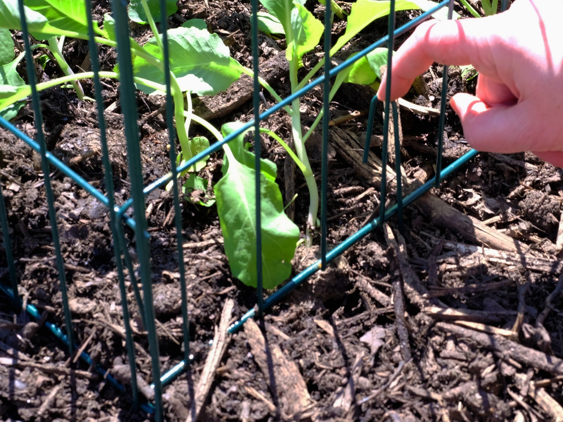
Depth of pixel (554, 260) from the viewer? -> 73.4 centimeters
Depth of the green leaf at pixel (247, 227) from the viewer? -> 67.7 centimeters
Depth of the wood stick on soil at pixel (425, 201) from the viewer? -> 77.3 centimeters
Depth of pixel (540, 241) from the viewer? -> 75.3 centimeters
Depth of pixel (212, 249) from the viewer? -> 72.8 centimeters
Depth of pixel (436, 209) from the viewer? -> 76.8 centimeters
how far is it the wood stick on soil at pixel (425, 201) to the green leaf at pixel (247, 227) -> 13.7 centimeters
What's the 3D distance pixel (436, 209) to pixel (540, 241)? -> 6.3 centimeters
